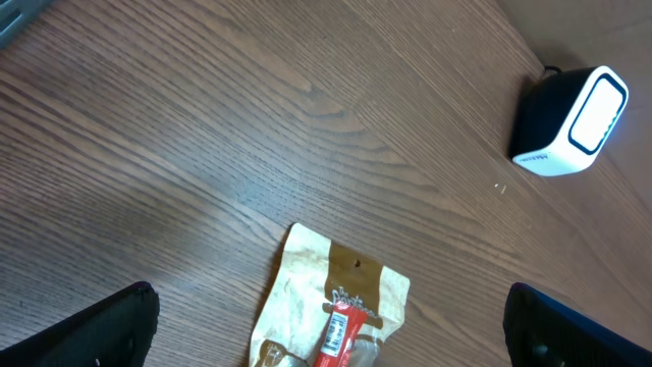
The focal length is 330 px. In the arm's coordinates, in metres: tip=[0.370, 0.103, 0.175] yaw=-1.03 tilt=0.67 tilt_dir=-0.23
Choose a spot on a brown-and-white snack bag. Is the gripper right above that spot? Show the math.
Brown-and-white snack bag: at (329, 274)
Going straight down, the gripper lands at: (211, 226)
Error right in the image ≈ 0.098 m
Error up in the image ≈ -0.045 m
Image right, in the arm's axes = (cos(yaw), sin(yaw)) = (cos(-1.03), sin(-1.03)) = (0.515, -0.857)
Image up, in the arm's axes = (-sin(yaw), cos(yaw)) = (0.857, 0.515)
Move = error right × image right + error up × image up = 0.098 × (0.515, -0.857) + (-0.045) × (0.857, 0.515) = (0.012, -0.107) m
Target = tip + move = (0.370, 0.103) + (0.012, -0.107) = (0.382, -0.004) m
Length of the move = √(0.012² + (-0.107)²) = 0.108 m
Lined up (within 0.02 m)? 0.108 ≥ 0.02, so no
